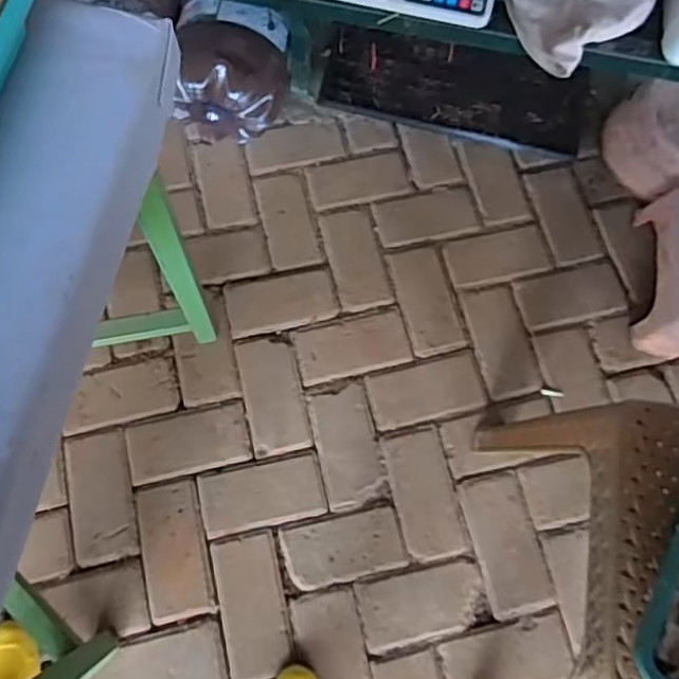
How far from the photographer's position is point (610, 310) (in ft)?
4.290

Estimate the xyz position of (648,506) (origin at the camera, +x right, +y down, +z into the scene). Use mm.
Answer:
(327, 169, 819)

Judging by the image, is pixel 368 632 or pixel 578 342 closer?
pixel 368 632

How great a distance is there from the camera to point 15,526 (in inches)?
16.59

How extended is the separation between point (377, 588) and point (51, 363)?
34.54 inches

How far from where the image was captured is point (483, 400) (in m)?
1.258

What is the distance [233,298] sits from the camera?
4.119ft

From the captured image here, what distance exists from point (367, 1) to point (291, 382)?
0.645m

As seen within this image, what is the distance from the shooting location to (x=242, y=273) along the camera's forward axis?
1.268 metres

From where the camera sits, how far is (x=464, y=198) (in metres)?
1.348

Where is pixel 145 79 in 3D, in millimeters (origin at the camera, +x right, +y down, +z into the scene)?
(-135, -180, 450)

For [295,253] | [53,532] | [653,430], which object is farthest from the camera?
[295,253]

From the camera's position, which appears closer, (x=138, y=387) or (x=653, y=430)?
(x=653, y=430)

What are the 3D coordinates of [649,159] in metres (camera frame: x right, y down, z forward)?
(0.554, -0.329, 1.256)

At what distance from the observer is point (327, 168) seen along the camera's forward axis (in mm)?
1335

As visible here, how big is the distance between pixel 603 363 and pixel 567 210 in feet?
0.973

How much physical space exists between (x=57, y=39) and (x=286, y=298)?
0.850 meters

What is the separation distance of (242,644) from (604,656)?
556mm

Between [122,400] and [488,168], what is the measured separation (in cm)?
81.0

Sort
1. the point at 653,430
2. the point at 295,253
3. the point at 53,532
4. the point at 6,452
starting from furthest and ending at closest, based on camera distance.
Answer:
the point at 295,253, the point at 53,532, the point at 653,430, the point at 6,452

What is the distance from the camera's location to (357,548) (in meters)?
1.195

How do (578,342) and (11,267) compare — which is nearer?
(11,267)

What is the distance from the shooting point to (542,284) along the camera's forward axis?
4.338 ft
